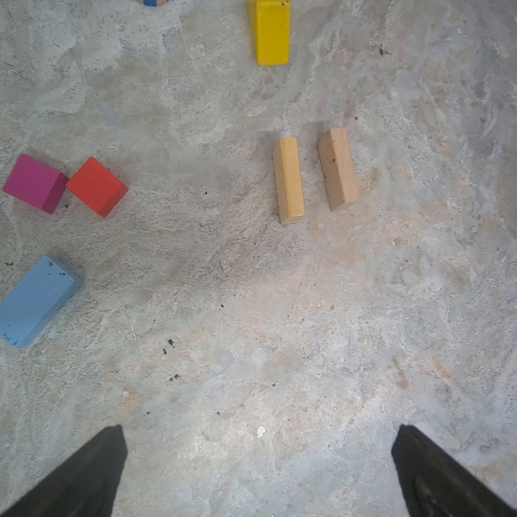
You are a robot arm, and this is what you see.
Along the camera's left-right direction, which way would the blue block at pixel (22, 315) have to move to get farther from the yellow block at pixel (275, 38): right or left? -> left
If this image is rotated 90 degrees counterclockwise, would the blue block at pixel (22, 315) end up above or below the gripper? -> below
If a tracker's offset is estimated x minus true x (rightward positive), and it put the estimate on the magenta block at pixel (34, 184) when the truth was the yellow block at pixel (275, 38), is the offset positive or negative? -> negative
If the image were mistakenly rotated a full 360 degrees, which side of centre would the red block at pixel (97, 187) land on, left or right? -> left
